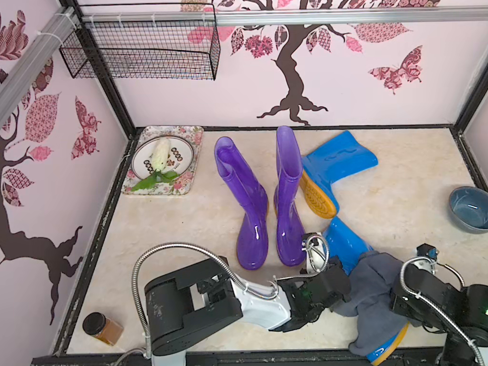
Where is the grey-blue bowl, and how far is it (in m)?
(472, 209), 1.008 m
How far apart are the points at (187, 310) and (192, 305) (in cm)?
1.6
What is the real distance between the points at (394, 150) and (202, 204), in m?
0.657
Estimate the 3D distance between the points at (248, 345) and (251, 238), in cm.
24.6
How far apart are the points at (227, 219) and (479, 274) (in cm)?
68.3
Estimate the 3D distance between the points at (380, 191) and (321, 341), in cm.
47.1
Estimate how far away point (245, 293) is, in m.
0.516
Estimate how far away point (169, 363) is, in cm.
57.9
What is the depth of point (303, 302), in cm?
68.0
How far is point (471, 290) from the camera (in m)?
0.555
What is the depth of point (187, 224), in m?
0.994
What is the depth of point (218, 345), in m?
0.793
